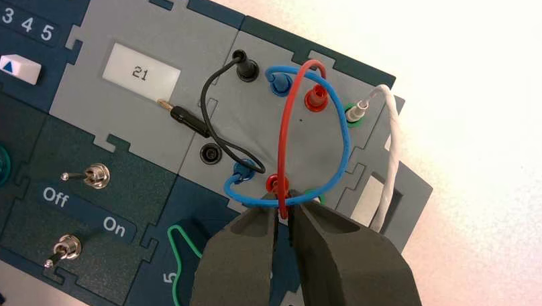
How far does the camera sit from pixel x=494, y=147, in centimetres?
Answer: 25.1 centimetres
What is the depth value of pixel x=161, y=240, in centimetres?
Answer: 18.6 centimetres
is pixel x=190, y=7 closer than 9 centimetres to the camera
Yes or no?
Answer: no
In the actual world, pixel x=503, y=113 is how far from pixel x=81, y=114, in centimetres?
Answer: 33.4 centimetres
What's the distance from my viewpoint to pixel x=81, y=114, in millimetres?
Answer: 187 millimetres
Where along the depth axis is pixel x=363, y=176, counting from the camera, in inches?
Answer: 6.9 inches
